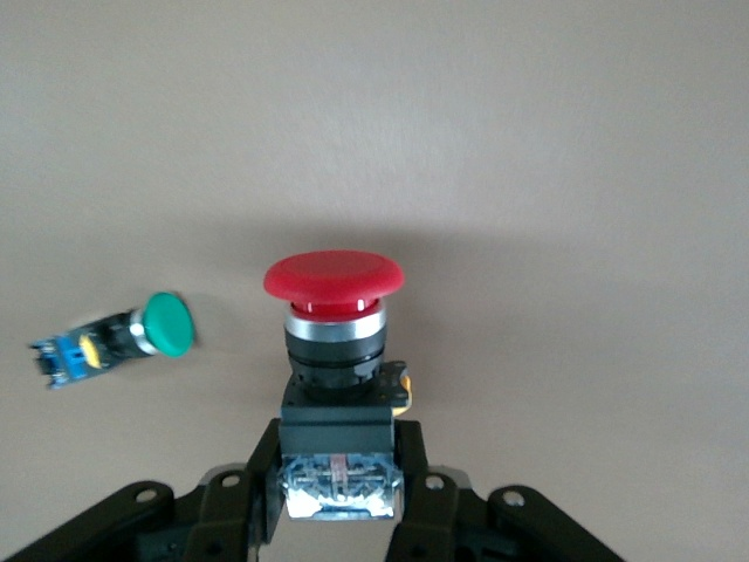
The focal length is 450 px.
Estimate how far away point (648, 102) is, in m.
0.249
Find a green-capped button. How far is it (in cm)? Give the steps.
Pixel: (167, 321)
Endpoints: (168, 293), (168, 355)
Size in pixels = 355 - 293 = 62 px
True size ≈ 3.6 cm
Depth = focal length * true size / size in pixels = 450 * 3.6 / 62 = 26.1 cm
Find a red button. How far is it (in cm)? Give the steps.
Pixel: (331, 286)
Endpoints: (263, 285), (402, 285)
Size in pixels = 402 - 263 = 139 px
True size ≈ 4.1 cm
Depth = focal length * true size / size in pixels = 450 * 4.1 / 139 = 13.3 cm
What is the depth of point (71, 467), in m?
0.299
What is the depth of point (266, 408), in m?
0.288
